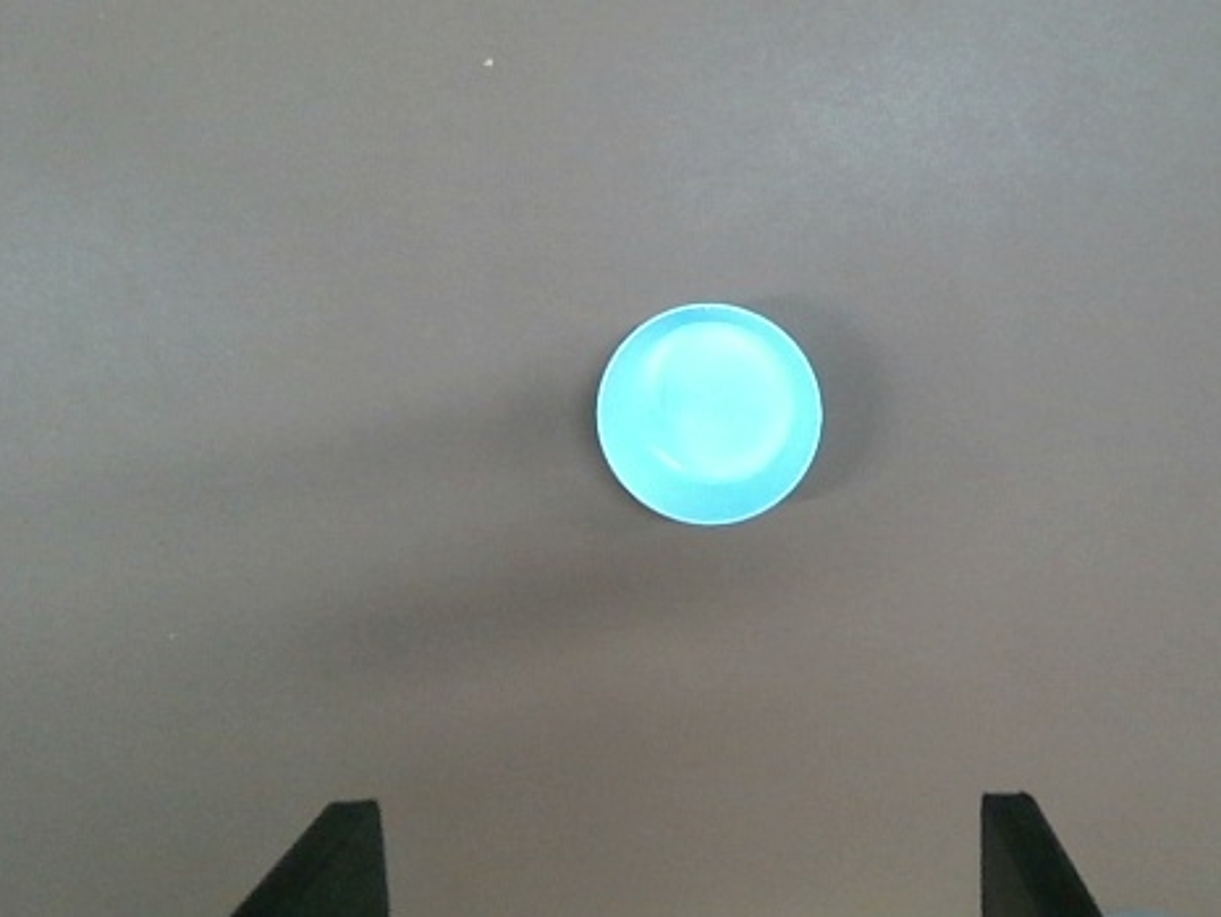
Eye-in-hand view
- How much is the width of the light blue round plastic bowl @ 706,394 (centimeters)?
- around 12.6 cm
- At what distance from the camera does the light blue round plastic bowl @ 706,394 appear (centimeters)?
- around 58.5 cm
